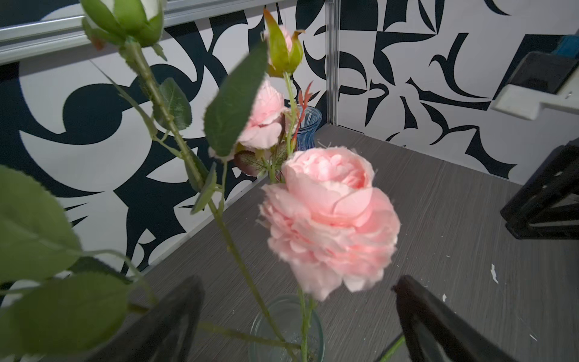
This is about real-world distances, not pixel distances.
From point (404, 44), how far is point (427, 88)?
0.137 m

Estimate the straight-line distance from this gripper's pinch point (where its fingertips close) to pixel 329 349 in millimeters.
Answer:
317

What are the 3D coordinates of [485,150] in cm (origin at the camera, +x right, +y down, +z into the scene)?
(54.2, -5.9, 58.2)

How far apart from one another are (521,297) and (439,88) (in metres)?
0.484

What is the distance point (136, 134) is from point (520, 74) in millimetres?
545

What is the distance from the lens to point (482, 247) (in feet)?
1.350

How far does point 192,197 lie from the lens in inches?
20.27

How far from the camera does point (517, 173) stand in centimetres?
56.1

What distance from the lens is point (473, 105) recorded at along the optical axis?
546mm

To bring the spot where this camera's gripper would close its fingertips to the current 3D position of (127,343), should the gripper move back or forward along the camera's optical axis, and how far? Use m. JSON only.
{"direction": "back", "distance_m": 0.036}

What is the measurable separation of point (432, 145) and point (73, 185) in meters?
0.895

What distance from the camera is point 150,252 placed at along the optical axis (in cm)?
47.7

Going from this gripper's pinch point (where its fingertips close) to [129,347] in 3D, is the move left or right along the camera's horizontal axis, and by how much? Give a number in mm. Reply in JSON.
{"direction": "left", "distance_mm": 47}

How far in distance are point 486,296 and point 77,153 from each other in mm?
731

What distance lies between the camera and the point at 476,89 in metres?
0.525

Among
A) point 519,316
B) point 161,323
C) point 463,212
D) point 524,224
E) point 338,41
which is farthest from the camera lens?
point 338,41

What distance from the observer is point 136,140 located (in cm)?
39.1

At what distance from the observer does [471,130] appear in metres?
0.578

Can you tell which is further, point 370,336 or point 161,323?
point 370,336

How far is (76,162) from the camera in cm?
33.7

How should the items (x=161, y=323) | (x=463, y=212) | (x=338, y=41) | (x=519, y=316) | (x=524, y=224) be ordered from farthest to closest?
(x=338, y=41) > (x=463, y=212) > (x=519, y=316) > (x=524, y=224) > (x=161, y=323)

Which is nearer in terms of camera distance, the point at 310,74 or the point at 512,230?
the point at 512,230

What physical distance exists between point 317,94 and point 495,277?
2.201ft

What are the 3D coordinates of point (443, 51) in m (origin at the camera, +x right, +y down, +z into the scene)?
(0.382, -0.299, 0.530)

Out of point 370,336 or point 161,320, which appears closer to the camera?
point 161,320

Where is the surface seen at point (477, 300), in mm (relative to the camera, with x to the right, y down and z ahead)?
(310, 206, 348)

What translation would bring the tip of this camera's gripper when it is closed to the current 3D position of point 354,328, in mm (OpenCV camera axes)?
(96, 193, 245)
